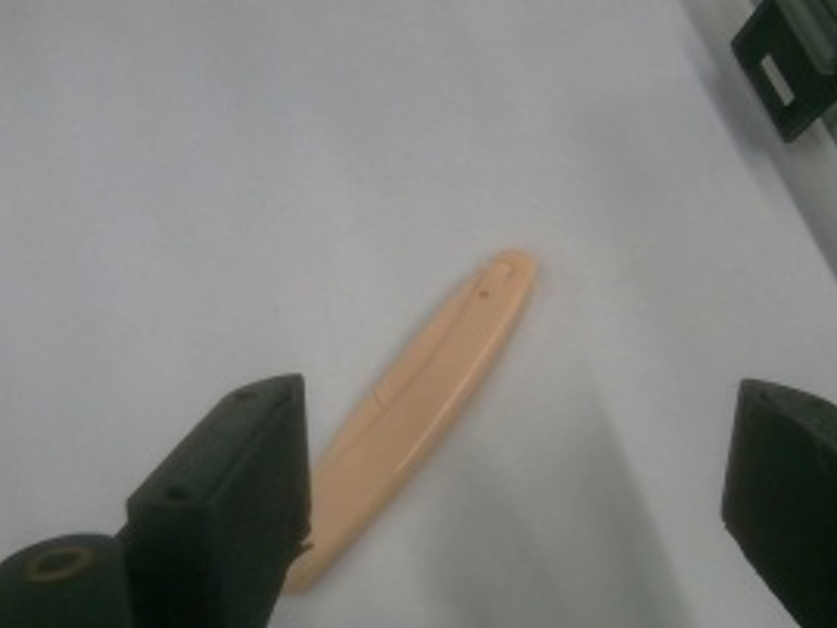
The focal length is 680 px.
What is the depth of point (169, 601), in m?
0.065
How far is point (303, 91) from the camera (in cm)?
15.7
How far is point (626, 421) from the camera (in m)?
0.136
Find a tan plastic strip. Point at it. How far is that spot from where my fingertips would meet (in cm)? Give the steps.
Where the fingertips would meet: at (509, 412), depth: about 11.2 cm
Tan plastic strip: at (396, 427), depth: about 13.0 cm
Forward = object depth - fingertip depth = 13.0 - 11.2 = 1.8 cm
Right of the fingertips: about -2.0 cm
Down from the fingertips: about 0.4 cm
Distance = sqrt(forward^2 + right^2 + down^2) = sqrt(1.8^2 + (-2.0)^2 + 0.4^2) = 2.7 cm
